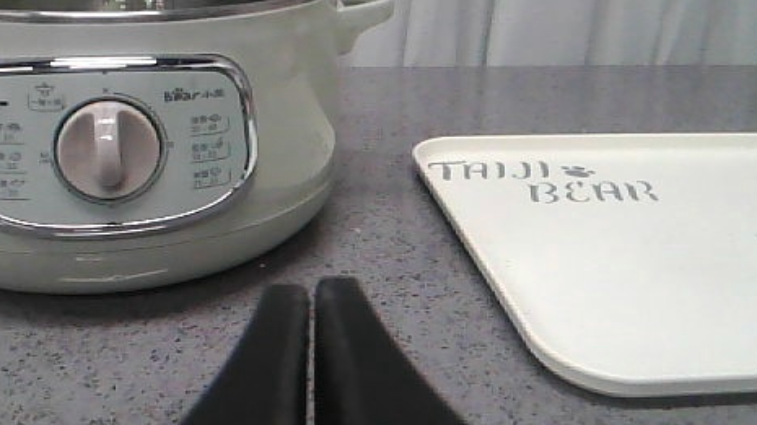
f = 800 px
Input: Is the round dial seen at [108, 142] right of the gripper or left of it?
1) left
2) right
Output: 1
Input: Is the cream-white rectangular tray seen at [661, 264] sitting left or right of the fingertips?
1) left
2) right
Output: 2
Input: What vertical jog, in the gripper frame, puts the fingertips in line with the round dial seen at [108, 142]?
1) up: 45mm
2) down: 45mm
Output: 2
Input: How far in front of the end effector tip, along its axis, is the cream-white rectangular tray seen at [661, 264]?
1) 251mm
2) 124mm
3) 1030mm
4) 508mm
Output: 1
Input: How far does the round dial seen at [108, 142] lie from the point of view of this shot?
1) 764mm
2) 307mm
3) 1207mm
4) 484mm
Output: 2
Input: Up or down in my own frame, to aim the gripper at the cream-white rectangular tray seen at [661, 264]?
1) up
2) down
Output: 2
